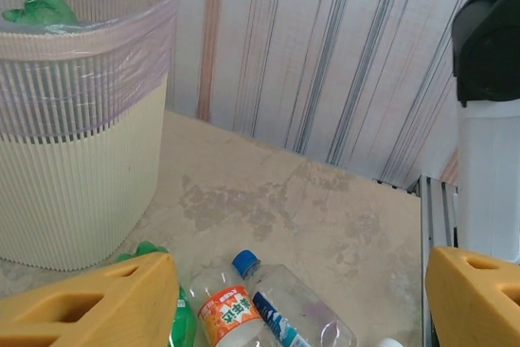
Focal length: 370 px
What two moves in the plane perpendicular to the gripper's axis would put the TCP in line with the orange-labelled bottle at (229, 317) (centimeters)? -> Left: 6.8 cm and down: 25.8 cm.
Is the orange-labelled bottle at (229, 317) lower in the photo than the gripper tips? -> Yes.
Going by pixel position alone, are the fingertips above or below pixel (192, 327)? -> Above.
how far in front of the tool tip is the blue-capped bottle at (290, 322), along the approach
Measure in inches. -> About 7.4 in.
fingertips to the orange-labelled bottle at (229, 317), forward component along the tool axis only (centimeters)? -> About 17.9 cm.
